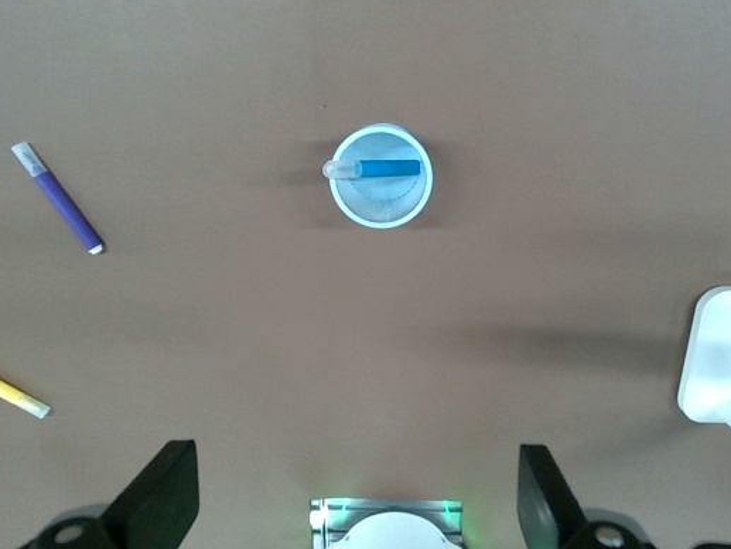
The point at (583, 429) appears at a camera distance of 65.7 cm.
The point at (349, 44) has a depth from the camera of 53.2 cm.
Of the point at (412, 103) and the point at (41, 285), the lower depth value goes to the point at (412, 103).
